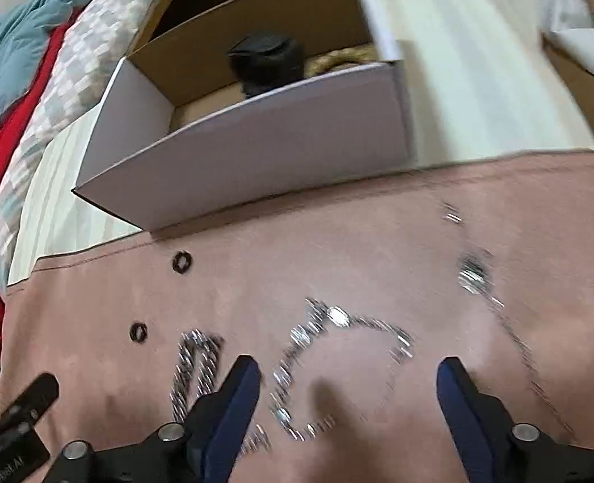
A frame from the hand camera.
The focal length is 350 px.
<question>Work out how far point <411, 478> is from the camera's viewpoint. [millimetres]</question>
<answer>I'd estimate 120 mm.</answer>
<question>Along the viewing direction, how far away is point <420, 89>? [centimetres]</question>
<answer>Maybe 19.1 cm.</answer>
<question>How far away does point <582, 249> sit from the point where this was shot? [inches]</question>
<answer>Point <582, 249> sits about 4.9 in away.</answer>
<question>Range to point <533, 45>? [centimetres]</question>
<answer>Looks like 17.7 cm.</answer>
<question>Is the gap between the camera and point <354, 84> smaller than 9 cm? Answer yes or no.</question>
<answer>No</answer>
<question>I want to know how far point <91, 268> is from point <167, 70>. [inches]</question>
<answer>The distance is about 6.5 in.</answer>
